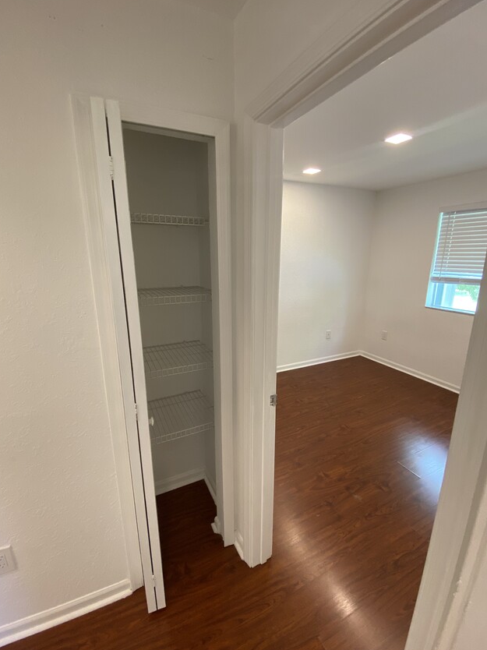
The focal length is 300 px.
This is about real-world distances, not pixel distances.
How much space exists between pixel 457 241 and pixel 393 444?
2505 millimetres

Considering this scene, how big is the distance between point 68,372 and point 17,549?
784mm

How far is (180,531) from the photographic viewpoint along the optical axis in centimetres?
176

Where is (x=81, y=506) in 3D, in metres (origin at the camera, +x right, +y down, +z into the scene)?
(-0.72, 0.80, 1.30)

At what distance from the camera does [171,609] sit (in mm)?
1385

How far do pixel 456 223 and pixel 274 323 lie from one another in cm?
339

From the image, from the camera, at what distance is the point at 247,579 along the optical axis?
152 centimetres

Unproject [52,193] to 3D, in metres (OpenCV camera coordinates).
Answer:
(-0.66, -0.46, 1.03)

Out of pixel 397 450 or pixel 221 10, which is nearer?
pixel 221 10

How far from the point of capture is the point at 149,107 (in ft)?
3.56

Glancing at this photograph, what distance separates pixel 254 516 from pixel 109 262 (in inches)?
55.0

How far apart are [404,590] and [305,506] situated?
25.3 inches

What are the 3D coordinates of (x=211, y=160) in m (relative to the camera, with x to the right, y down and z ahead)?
(-0.14, -0.71, 1.28)

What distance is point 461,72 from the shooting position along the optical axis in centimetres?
139

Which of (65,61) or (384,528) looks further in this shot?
(384,528)

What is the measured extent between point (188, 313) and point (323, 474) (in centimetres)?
159

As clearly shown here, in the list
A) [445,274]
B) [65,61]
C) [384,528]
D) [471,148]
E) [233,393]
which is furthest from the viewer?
[445,274]

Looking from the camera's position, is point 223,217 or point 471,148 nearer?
point 223,217

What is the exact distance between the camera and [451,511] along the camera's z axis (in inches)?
22.7

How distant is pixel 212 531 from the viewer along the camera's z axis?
1765mm

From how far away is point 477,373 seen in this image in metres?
0.52

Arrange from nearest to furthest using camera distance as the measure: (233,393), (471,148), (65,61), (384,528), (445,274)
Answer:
(65,61), (233,393), (384,528), (471,148), (445,274)

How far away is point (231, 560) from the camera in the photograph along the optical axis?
1.61m
